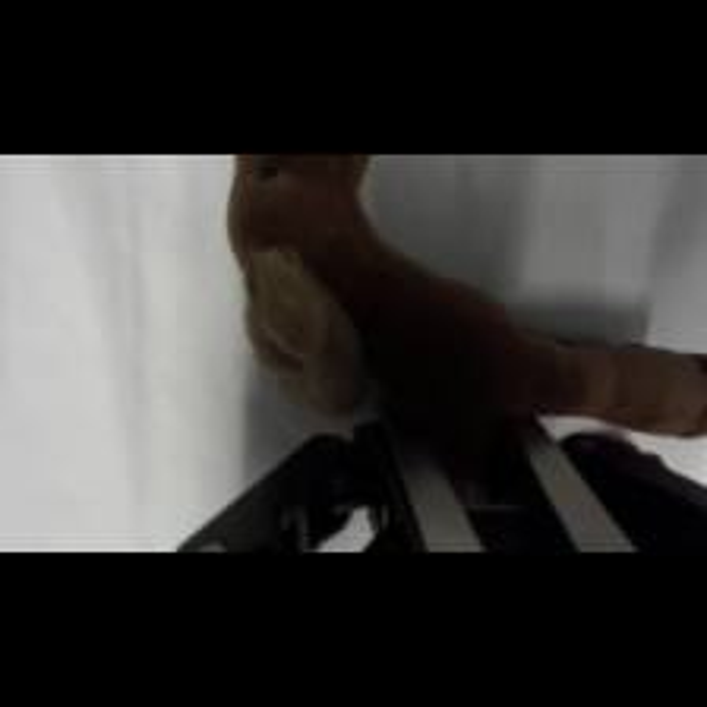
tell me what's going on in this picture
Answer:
a brown plush animal with a lighter tan patch is lying on a white fabric surface. a black gripper with pale strips on its fingers reaches in from the bottom, right up against the toy. the image is dim and a bit blurry, with black bars above and below.
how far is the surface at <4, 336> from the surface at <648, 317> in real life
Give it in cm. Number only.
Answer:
27.5
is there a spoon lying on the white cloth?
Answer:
no, i don't see a spoon anywhere on the cloth.
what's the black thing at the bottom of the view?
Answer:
a robot gripper
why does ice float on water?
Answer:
water expands as it freezes, so ice is less dense than the liquid water around it.
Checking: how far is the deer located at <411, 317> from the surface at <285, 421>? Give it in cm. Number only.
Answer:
8.3
